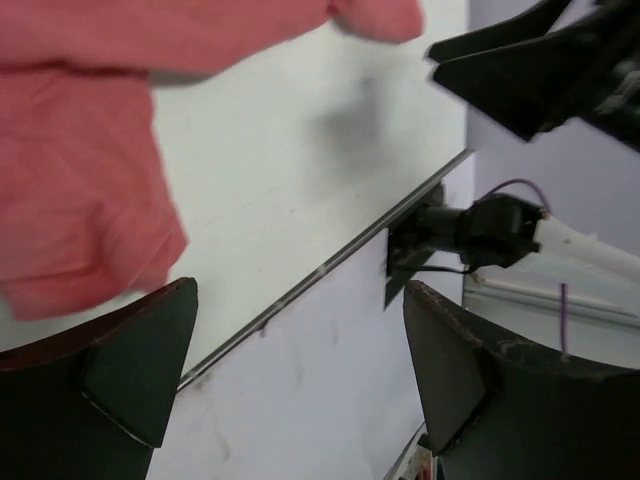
fingertips to the red cloth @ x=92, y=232 (meters)	0.11
